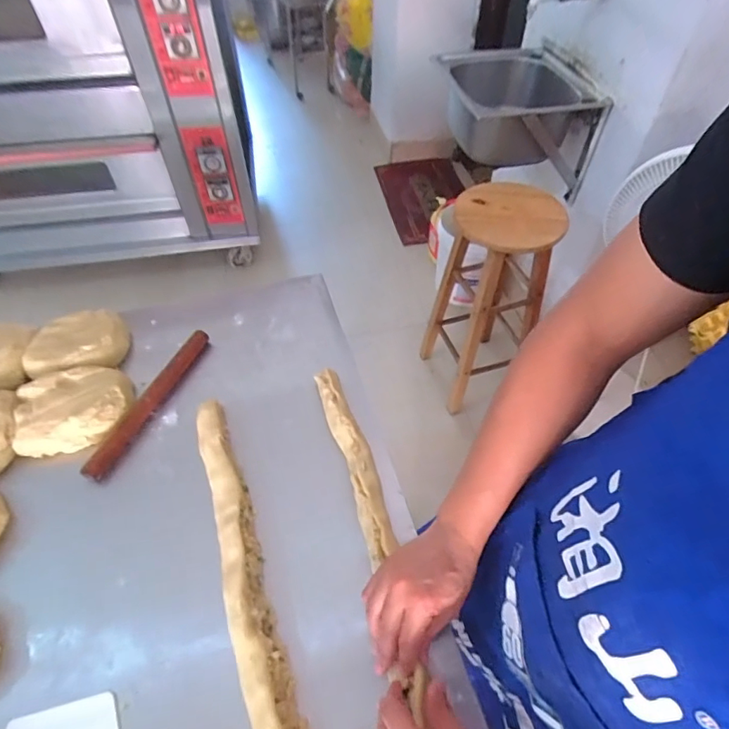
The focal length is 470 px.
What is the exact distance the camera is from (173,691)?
517mm

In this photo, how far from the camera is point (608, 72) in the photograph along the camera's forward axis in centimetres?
120.5

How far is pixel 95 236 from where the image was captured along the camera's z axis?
1857mm

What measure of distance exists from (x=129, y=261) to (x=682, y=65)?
195.5 centimetres

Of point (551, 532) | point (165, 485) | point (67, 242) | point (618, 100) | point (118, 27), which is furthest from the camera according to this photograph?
point (67, 242)

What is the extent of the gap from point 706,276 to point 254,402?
656 mm

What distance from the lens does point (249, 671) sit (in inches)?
19.47

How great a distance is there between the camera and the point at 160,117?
2.024 m

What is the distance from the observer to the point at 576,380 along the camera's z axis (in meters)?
0.431

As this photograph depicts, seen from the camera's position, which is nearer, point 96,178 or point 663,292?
point 663,292

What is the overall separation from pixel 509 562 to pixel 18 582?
58.0 centimetres

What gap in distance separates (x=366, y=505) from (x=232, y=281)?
1655 millimetres

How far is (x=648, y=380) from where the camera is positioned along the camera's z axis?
0.570 m

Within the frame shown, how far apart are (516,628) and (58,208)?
2.002m

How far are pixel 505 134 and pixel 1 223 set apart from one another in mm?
1756

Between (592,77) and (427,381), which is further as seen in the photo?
(427,381)

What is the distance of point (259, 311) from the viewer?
83.9 centimetres

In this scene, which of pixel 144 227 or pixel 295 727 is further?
pixel 144 227

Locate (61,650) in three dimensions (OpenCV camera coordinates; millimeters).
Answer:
(-343, 324, 528)

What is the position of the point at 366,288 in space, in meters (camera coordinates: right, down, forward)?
(0.008, -0.338, 2.084)

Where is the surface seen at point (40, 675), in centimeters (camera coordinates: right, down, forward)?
(-35.7, 34.3, 51.5)

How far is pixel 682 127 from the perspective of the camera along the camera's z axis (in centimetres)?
112.0

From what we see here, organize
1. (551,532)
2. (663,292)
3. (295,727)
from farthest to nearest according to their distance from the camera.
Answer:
(295,727)
(551,532)
(663,292)
